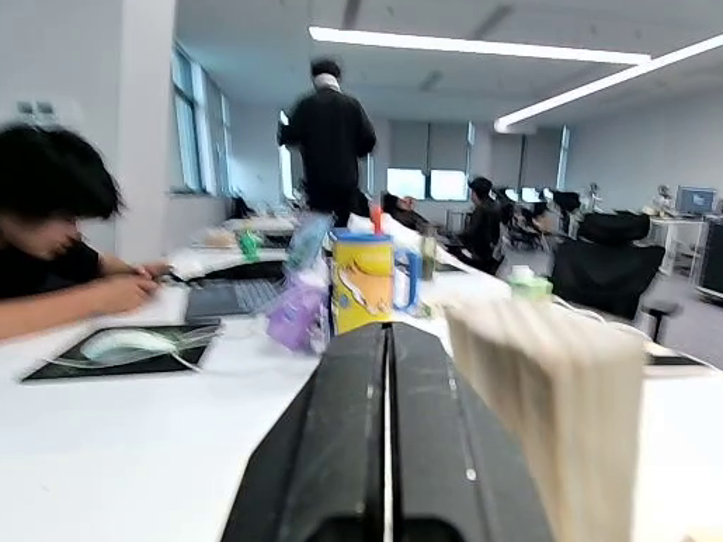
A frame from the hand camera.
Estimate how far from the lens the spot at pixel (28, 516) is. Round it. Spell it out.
Thirty-two centimetres.

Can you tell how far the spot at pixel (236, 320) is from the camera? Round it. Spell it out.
Eighty-four centimetres.

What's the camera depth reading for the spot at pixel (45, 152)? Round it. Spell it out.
Seventy-six centimetres.

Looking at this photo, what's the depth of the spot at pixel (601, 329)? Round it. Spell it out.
Twelve centimetres.

